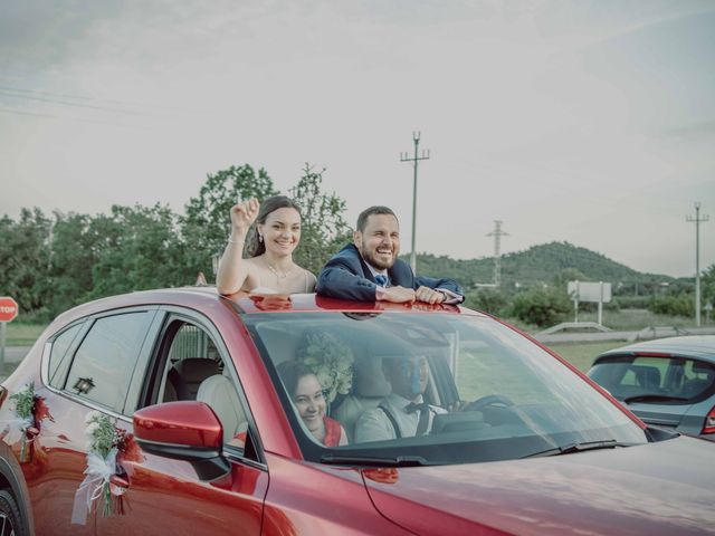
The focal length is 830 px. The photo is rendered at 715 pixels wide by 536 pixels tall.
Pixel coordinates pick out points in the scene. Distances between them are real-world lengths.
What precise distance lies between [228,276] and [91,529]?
1255 mm

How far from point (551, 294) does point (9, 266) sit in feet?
157

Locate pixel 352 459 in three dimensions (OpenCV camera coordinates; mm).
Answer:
(-14, 549, 2383)

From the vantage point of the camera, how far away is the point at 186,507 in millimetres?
2617

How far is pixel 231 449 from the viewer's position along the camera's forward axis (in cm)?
259

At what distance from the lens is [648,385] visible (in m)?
7.01

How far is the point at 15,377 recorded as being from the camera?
14.1 ft

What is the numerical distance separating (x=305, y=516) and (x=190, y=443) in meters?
0.48

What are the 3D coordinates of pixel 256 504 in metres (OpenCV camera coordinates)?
(-0.29, 0.67, 2.34)

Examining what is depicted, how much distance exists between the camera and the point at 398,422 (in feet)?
9.44

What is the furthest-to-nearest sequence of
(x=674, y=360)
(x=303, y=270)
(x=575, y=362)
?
(x=575, y=362) → (x=674, y=360) → (x=303, y=270)

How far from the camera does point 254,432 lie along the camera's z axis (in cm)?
252

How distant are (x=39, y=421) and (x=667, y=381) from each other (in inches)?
201

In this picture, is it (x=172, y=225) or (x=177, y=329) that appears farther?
(x=172, y=225)

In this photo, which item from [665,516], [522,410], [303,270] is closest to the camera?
[665,516]

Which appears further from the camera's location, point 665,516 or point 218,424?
point 218,424

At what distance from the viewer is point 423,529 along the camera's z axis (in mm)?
1985

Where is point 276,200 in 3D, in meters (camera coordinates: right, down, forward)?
(-0.50, -0.41, 5.08)

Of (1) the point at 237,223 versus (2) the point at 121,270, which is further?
(2) the point at 121,270

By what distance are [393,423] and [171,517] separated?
0.79 m

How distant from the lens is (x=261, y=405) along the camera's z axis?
8.32ft

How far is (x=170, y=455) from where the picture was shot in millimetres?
2504

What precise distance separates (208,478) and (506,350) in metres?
1.45
